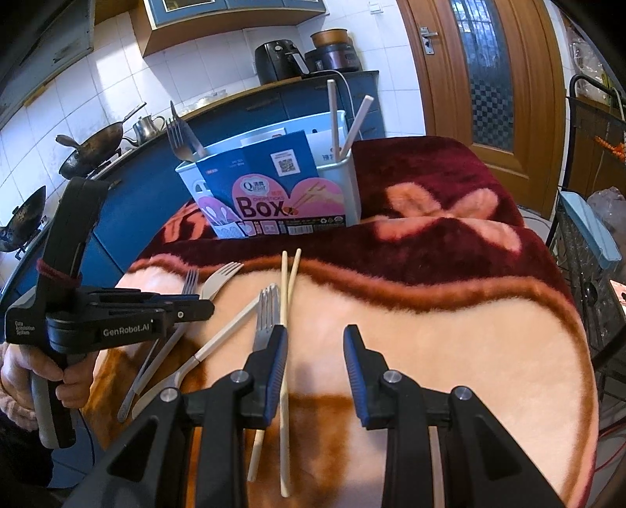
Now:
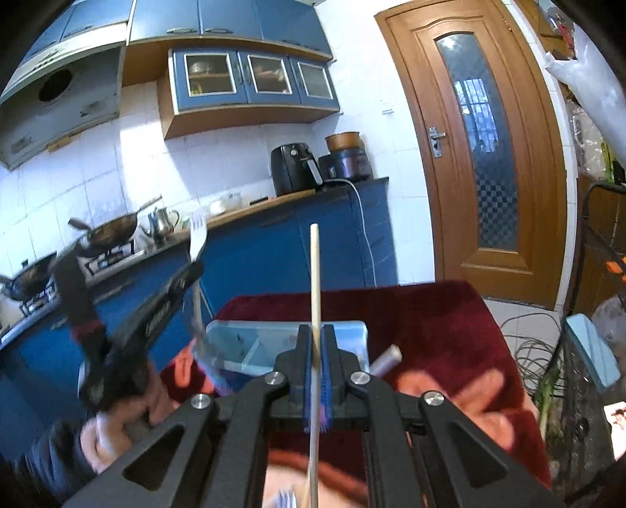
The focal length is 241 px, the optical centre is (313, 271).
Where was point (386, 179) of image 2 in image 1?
[376, 72]
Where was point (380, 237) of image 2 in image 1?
[371, 127]
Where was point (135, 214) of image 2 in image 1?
[120, 123]
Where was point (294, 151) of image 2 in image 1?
[278, 47]
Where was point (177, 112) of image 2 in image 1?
[154, 27]
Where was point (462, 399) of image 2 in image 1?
[457, 213]
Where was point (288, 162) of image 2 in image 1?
[273, 57]
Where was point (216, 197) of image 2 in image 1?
[200, 97]
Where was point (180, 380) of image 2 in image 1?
[169, 239]
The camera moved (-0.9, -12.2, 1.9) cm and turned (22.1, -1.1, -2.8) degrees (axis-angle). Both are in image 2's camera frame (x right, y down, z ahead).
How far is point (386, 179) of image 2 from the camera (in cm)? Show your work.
Match in image 1: (376, 72)
Lens distortion: too large to triangulate
Depth by eye ≈ 140.5 cm
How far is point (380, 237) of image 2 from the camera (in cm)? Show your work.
Match in image 1: (371, 127)
Lens distortion: too large to triangulate
Depth by eye ≈ 144.9 cm
